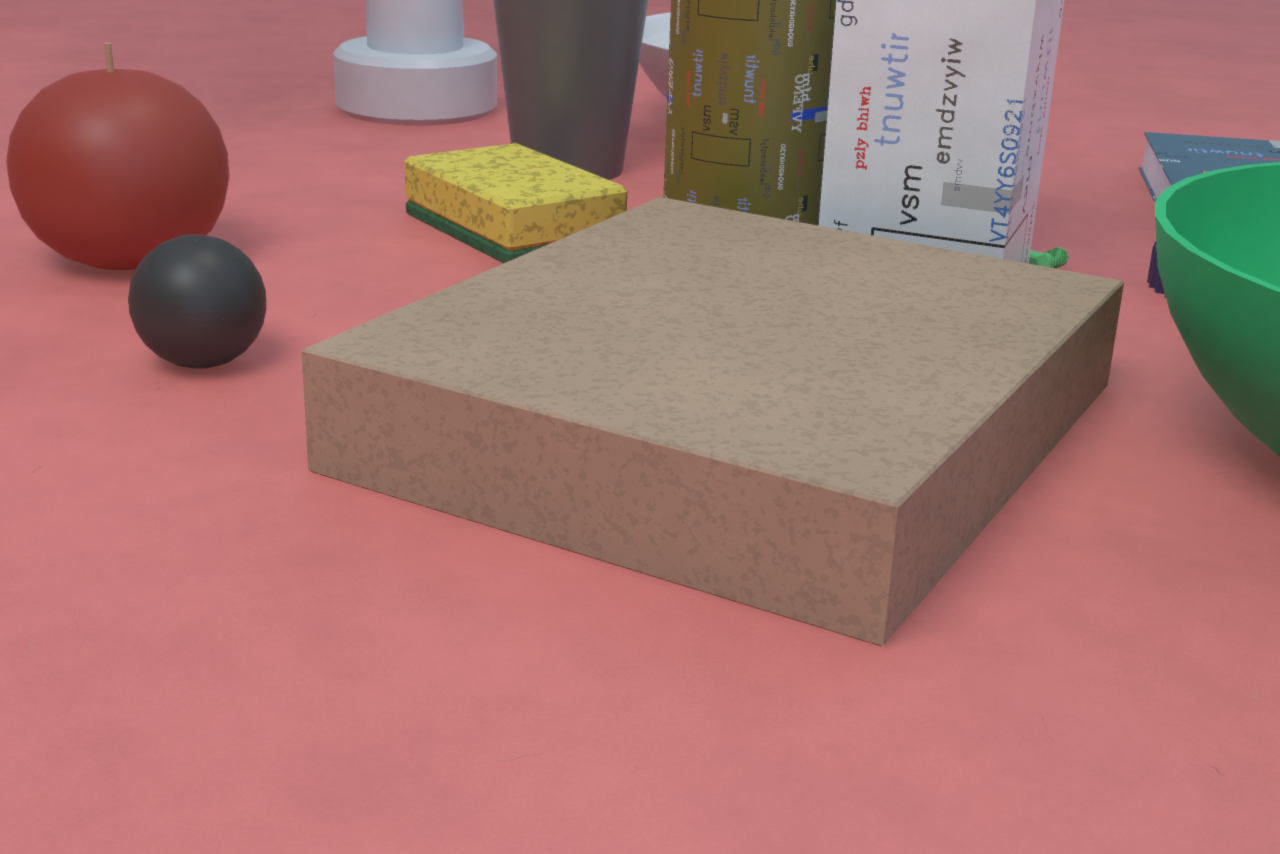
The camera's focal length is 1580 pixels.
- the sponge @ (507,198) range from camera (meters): 0.62
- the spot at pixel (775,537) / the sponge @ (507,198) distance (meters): 0.29
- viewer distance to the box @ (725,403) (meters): 0.40
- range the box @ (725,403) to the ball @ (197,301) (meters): 0.18
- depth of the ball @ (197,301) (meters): 0.48
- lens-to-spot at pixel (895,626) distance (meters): 0.37
